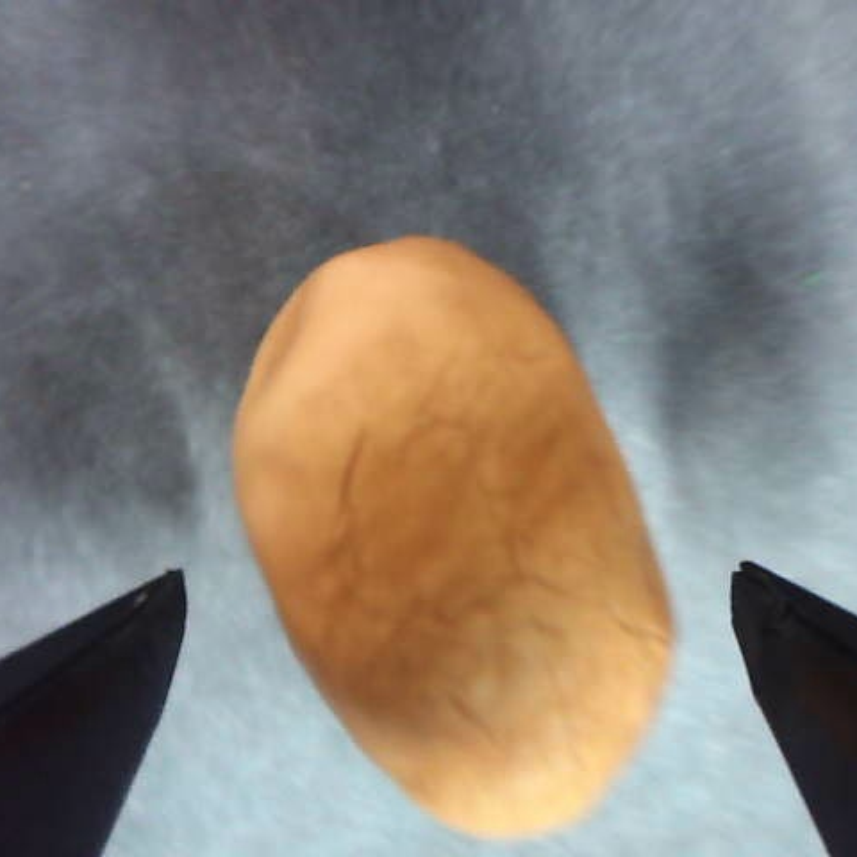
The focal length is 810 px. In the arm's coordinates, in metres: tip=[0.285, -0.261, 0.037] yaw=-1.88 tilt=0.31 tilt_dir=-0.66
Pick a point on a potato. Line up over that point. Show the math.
Potato: pixel (452, 538)
Spot straight below the gripper: (461, 593)
Gap right in the image ≈ -0.003 m
Gap up in the image ≈ 0.014 m
Image right, in the arm's axes = (cos(yaw), sin(yaw)) = (cos(-1.88), sin(-1.88)) = (-0.304, -0.953)
Image up, in the arm's axes = (-sin(yaw), cos(yaw)) = (0.953, -0.304)
Move = gap right × image right + gap up × image up = -0.003 × (-0.304, -0.953) + 0.014 × (0.953, -0.304) = (0.014, -0.001) m
Goal = tip + move = (0.285, -0.261) + (0.014, -0.001) = (0.299, -0.262) m
Distance to move = √(0.014² + (-0.001)²) = 0.014 m
Lined up to begin with (within 0.02 m)? 0.014 < 0.02, so yes
